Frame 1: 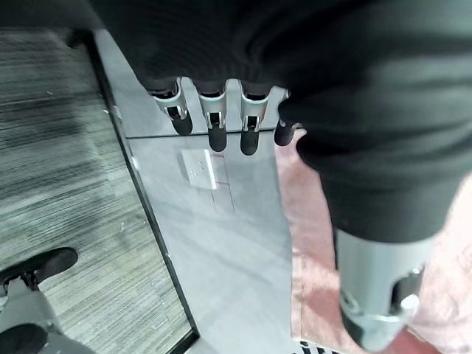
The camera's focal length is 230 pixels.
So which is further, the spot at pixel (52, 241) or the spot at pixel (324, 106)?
The spot at pixel (52, 241)
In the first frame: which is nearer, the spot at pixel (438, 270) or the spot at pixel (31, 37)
The spot at pixel (438, 270)
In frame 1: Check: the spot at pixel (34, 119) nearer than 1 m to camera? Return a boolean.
True
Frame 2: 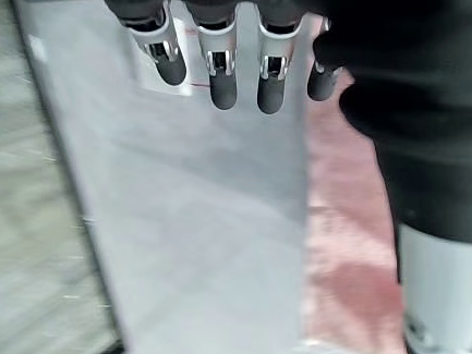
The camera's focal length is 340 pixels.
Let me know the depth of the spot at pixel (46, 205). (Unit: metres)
0.776 m
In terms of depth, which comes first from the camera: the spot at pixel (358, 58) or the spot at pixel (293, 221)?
The spot at pixel (358, 58)
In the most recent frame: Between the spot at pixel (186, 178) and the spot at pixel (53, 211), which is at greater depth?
The spot at pixel (53, 211)
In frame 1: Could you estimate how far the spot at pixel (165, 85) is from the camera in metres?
0.114 m
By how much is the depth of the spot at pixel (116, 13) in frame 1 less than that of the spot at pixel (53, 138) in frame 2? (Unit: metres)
0.677 m
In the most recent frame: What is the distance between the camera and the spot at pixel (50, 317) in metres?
0.869 m
